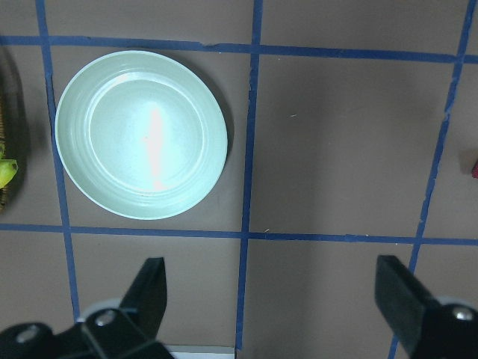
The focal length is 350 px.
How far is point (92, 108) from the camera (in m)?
0.411
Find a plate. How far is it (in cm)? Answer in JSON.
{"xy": [142, 134], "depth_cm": 42.5}
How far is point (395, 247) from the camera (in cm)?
48.5
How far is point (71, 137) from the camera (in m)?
0.413
